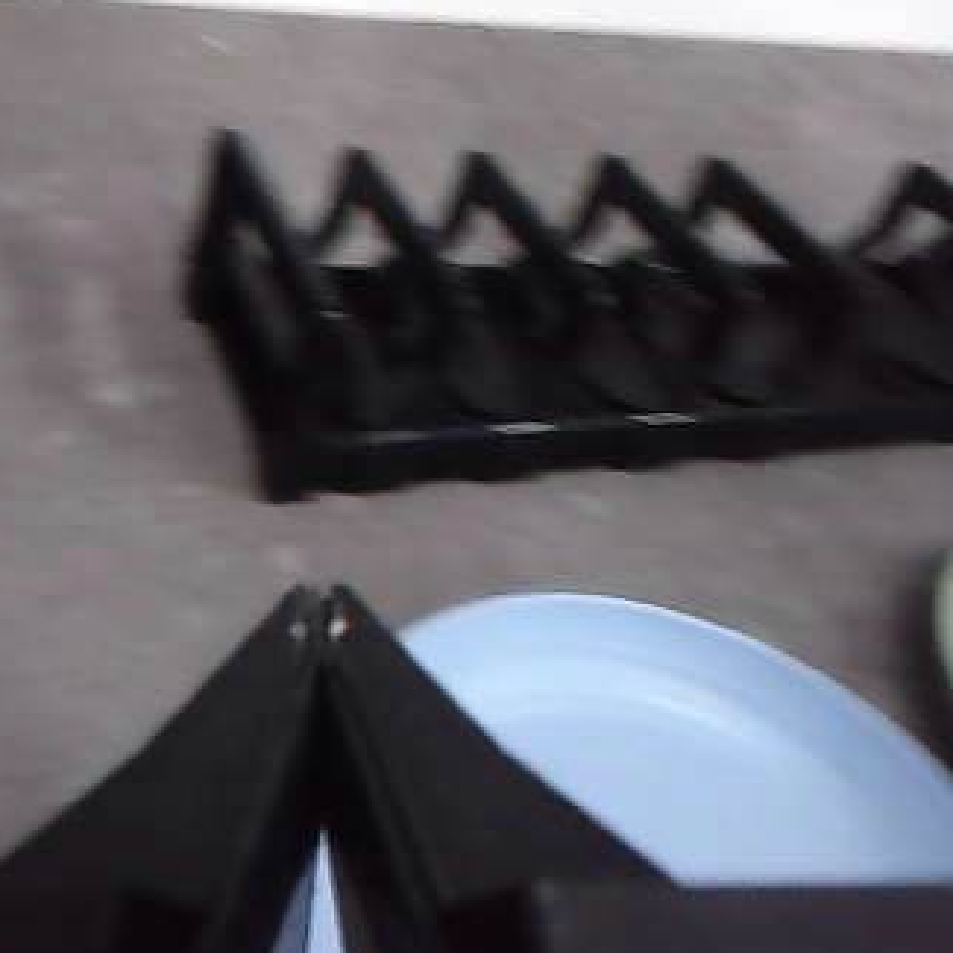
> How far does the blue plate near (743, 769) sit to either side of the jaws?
Right 0.121m
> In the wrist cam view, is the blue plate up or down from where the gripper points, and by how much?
Down 0.171m
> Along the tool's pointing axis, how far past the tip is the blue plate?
0.202m
